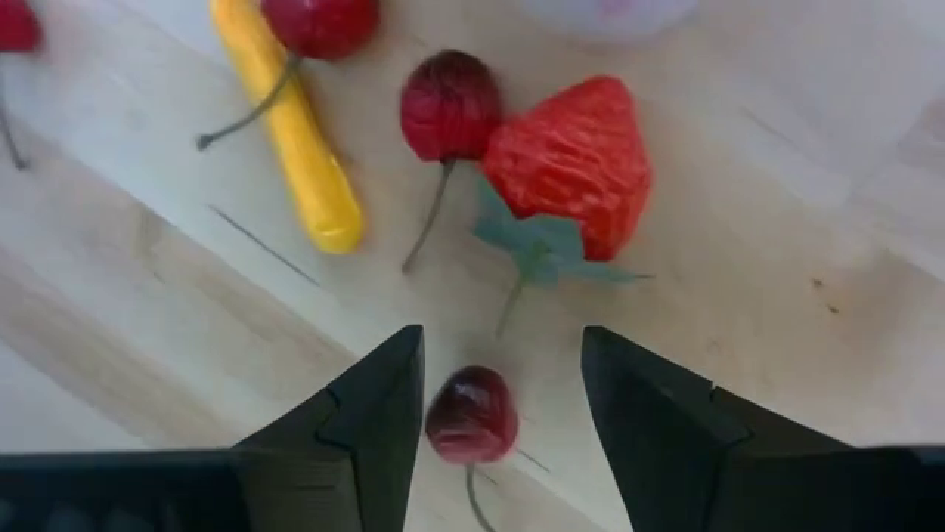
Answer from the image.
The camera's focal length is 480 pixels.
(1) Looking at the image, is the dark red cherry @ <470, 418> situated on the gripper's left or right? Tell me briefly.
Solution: To reach the dark red cherry @ <470, 418>, the hand has to go left.
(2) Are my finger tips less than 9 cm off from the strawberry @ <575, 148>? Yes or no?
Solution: Yes.
